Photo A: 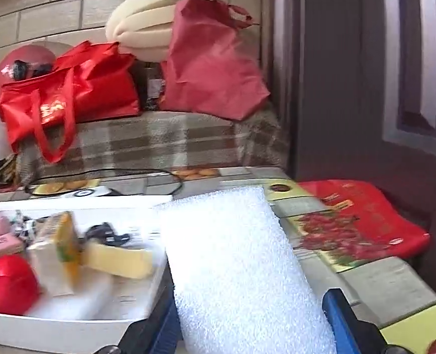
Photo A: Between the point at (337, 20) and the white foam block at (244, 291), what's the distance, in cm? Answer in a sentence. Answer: The estimated distance from the white foam block at (244, 291) to the point at (337, 20) is 81.7 centimeters.
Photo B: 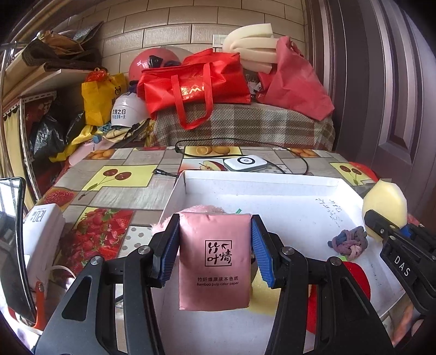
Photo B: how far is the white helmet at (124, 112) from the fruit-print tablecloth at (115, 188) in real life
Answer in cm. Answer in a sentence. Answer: Going straight from the fruit-print tablecloth at (115, 188) to the white helmet at (124, 112) covers 46.8 centimeters.
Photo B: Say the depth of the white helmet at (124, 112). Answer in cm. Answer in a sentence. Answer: Relative to the camera, the white helmet at (124, 112) sits at a depth of 59.3 centimeters.
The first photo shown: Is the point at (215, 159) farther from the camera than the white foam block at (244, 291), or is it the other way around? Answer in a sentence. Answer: Given the point at (215, 159) and the white foam block at (244, 291), the farther one from the lens is the point at (215, 159).
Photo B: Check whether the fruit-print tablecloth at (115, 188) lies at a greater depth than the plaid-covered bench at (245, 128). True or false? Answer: False.
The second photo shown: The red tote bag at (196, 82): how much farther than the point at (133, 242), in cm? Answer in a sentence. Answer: Relative to the point at (133, 242), the red tote bag at (196, 82) is further back by 30.7 centimeters.
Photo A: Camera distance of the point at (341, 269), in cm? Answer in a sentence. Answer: Relative to the camera, the point at (341, 269) sits at a depth of 28.7 centimeters.
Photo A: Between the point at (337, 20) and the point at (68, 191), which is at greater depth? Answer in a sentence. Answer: From the camera's viewpoint, the farther of the point at (337, 20) and the point at (68, 191) is the point at (337, 20).
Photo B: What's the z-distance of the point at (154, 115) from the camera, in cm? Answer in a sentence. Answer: Measured from the camera, the point at (154, 115) is 54.6 centimeters away.
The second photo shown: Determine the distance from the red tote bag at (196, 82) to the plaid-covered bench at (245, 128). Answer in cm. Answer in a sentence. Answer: The plaid-covered bench at (245, 128) lies at a distance from the red tote bag at (196, 82) of about 23.8 centimeters.
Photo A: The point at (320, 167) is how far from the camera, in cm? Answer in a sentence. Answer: The camera sees the point at (320, 167) at a depth of 79.7 centimeters.
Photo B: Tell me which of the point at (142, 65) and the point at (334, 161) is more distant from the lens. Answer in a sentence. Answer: Of the pair the point at (142, 65) and the point at (334, 161), the one farther out is the point at (142, 65).
